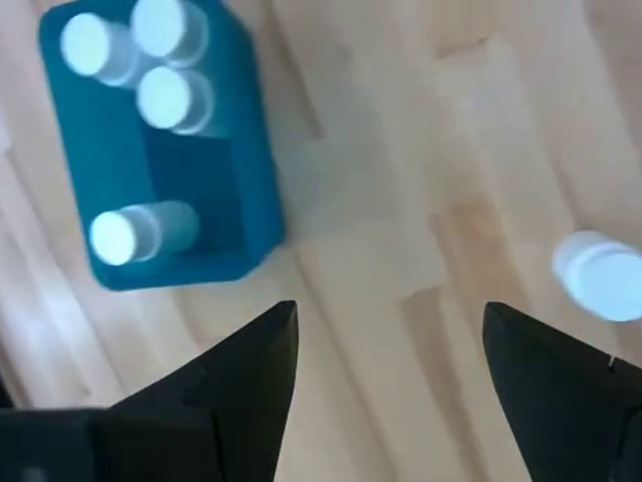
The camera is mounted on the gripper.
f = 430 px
**Question:** Quick check: how far is the point at <508, 82> from the point at <56, 99>? Report lengths in inches.
**Answer:** 11.6 inches.

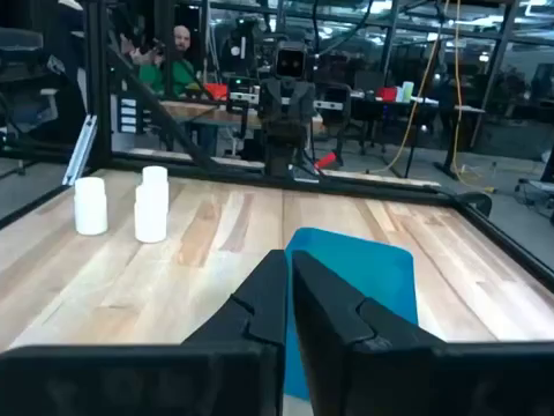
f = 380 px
**Question:** Quick check: how far is the point at <322, 327> from the point at <381, 34>? Report lengths in inches.
**Answer:** 197.6 inches.

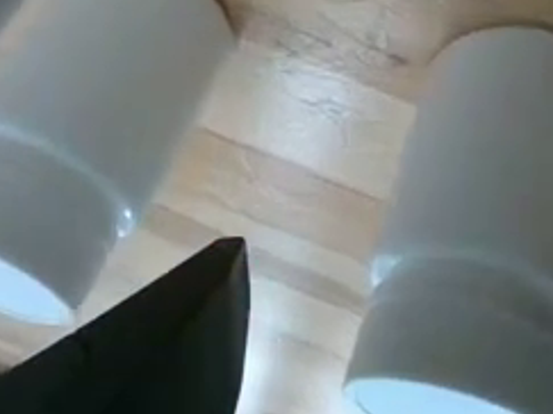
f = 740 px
**Question:** Quick check: how far is the point at <322, 128> from the point at <121, 178>? Report lengths in inches.
**Answer:** 2.5 inches.

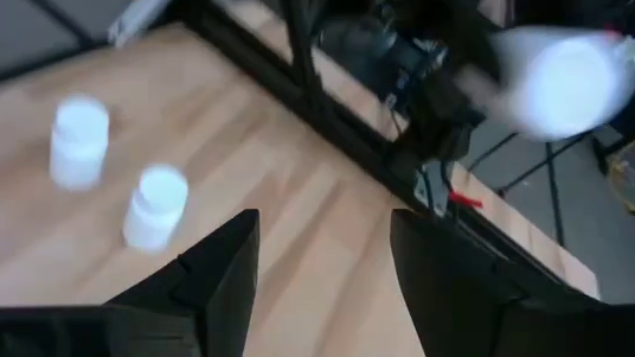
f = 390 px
**Question:** Quick check: how far is the point at <273, 103> from the point at <340, 116>? Report lengths in inches.
**Answer:** 3.9 inches.

